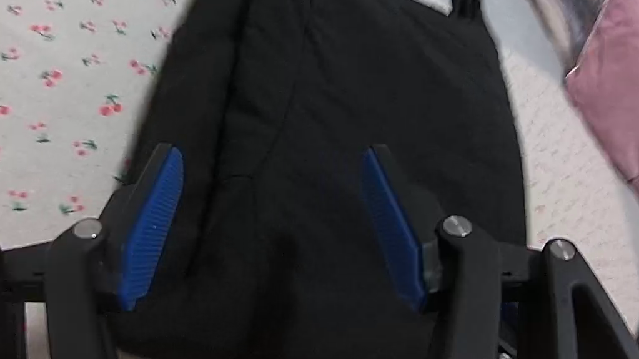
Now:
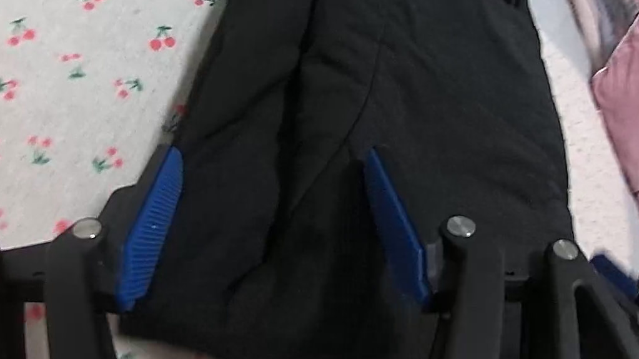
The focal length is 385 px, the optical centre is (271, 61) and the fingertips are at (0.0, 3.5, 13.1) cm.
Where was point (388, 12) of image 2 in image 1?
[301, 60]
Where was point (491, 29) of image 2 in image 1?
[420, 55]
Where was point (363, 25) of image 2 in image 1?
[276, 74]
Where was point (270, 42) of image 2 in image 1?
[197, 99]
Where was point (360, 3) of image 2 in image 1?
[274, 55]
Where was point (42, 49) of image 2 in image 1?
[15, 121]
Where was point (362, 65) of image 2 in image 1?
[275, 110]
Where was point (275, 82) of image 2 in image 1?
[203, 133]
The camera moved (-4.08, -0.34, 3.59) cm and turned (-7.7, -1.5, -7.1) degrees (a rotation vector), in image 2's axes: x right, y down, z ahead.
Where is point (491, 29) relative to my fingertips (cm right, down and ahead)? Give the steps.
Same point in image 1: (420, 55)
Lens distortion: too large to triangulate
Depth ≈ 21.6 cm
Right of the camera ≈ 14.0 cm
Down from the camera ≈ -2.1 cm
Offset = (right, down, depth) − fingertips = (14.0, -2.1, 21.6) − (0.0, 3.5, 13.1) = (14.0, -5.6, 8.5) cm
Between the fingers? no
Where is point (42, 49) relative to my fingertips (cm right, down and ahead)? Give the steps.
Same point in image 1: (15, 121)
Lens distortion: too large to triangulate
Depth ≈ 16.8 cm
Right of the camera ≈ -11.4 cm
Down from the camera ≈ -0.6 cm
Offset = (right, down, depth) − fingertips = (-11.4, -0.6, 16.8) − (0.0, 3.5, 13.1) = (-11.4, -4.1, 3.7) cm
Between the fingers? no
